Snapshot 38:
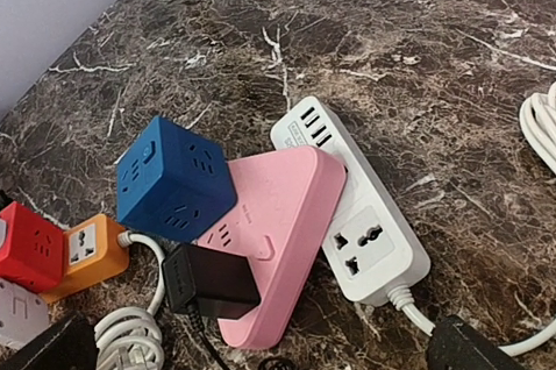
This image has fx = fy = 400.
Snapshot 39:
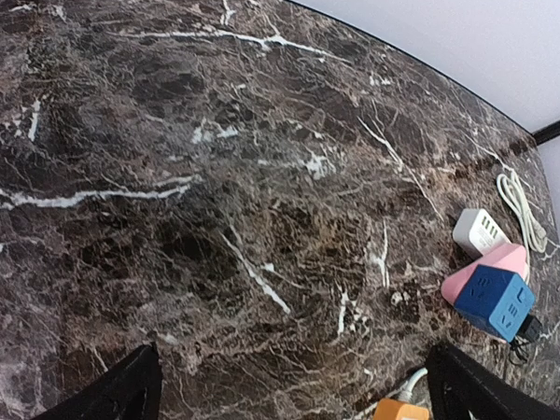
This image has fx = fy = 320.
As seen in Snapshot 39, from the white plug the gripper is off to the left.
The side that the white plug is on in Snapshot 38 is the left.
